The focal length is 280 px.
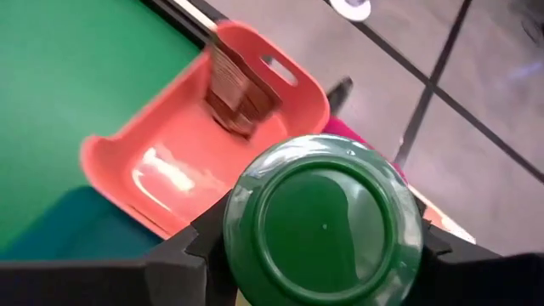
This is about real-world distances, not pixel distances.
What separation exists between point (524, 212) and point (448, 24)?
4.854 feet

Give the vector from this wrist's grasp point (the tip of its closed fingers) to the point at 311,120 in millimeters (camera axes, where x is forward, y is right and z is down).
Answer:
(199, 30, -57)

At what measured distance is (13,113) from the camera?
272 mm

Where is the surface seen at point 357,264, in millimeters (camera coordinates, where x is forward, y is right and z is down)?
(62, 19, 25)

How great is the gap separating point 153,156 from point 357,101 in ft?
4.844

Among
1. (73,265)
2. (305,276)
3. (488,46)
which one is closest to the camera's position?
(73,265)

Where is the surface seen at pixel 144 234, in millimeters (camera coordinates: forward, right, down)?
(287, -136, 83)

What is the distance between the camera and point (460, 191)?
1697 millimetres

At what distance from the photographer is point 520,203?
1.860m

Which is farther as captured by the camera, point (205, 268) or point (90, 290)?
point (205, 268)

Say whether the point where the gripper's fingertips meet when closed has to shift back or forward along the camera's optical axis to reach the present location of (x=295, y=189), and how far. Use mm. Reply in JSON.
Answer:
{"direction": "back", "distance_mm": 42}

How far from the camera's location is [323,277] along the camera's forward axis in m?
0.062

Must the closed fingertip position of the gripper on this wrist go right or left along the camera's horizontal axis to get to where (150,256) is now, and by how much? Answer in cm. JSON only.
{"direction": "left", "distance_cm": 3.8}

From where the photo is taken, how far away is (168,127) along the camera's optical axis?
0.306m

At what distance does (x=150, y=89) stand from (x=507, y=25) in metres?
3.258

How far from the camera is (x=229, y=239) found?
6.8cm

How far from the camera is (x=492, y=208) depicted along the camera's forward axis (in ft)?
5.758

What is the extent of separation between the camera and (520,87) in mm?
2259

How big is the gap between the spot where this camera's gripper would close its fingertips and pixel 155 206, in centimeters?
21.7

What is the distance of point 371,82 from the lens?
5.537ft

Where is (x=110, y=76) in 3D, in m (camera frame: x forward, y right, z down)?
(0.313, -0.188, -0.090)

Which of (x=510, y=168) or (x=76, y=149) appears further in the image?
(x=510, y=168)

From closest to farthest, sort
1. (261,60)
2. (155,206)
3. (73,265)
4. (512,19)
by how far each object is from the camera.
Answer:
(73,265), (155,206), (261,60), (512,19)

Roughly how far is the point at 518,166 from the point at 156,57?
2.511 meters

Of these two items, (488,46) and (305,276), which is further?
(488,46)

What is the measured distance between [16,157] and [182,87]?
17.2 cm

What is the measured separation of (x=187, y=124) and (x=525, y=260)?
311mm
